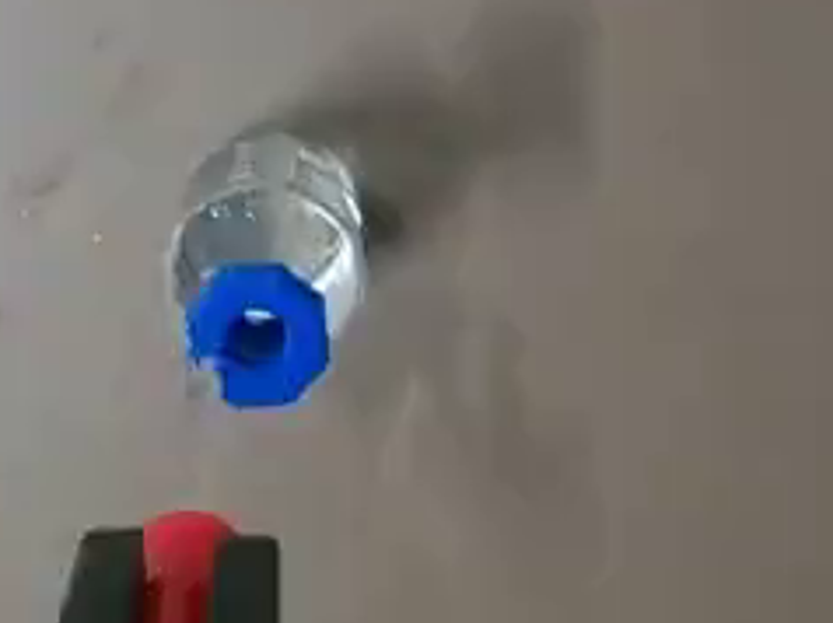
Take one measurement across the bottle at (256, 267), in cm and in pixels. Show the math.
True size ~ 5.5 cm
Opposite edges: (169, 267), (365, 267)
Size in the image = 365 - 169 = 196 px
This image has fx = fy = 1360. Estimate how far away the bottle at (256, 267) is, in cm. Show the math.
Distance from the camera = focal length * true size / size in the image = 1360 * 5.5 / 196 = 38.2 cm
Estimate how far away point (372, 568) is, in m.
0.461
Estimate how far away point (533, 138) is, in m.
0.422
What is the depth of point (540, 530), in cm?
45.6
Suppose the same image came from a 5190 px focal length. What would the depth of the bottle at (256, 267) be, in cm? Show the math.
Distance from the camera = focal length * true size / size in the image = 5190 * 5.5 / 196 = 145.6 cm
